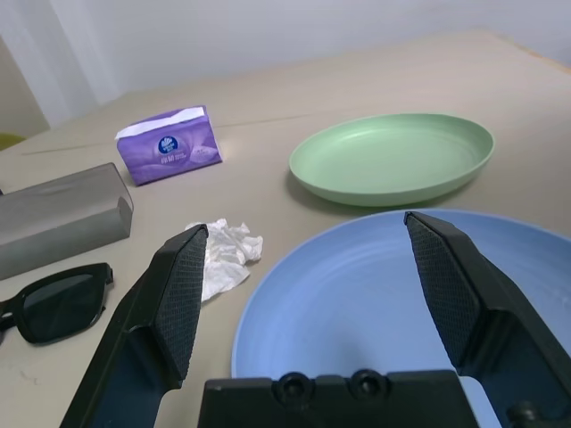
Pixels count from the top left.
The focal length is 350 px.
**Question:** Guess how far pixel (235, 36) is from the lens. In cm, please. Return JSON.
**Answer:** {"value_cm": 101.0}

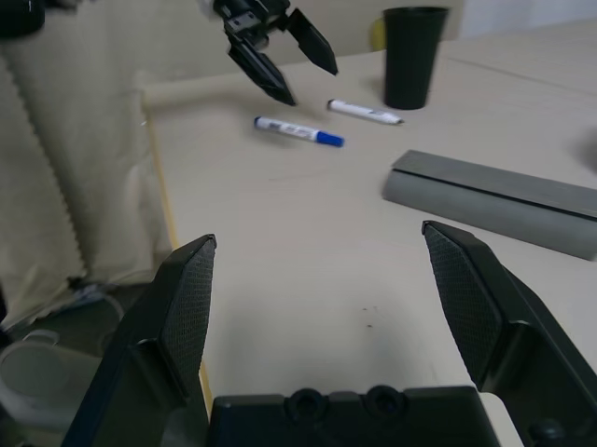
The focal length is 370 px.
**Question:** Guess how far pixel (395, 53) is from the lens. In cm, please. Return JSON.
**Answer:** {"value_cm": 45.8}

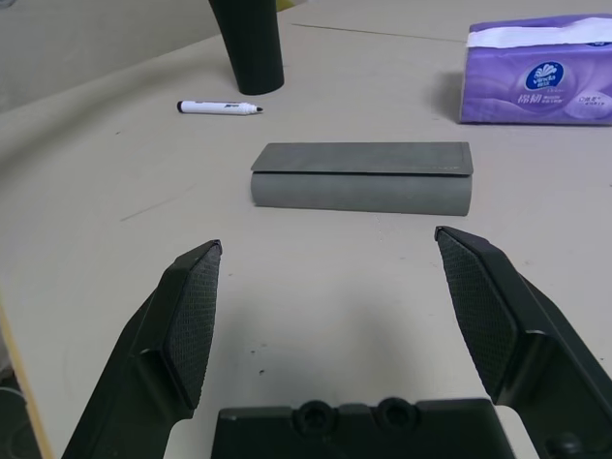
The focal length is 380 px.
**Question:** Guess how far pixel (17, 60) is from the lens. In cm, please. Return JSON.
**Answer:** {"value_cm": 87.5}

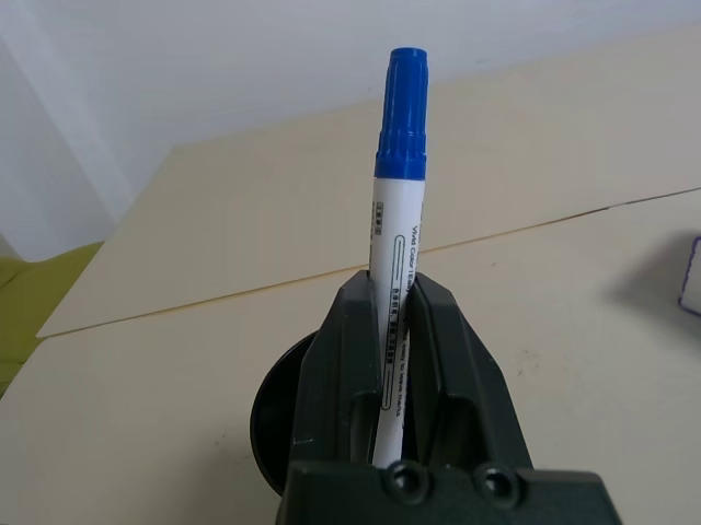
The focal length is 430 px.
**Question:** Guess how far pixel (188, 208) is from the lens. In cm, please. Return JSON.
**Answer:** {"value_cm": 59.2}

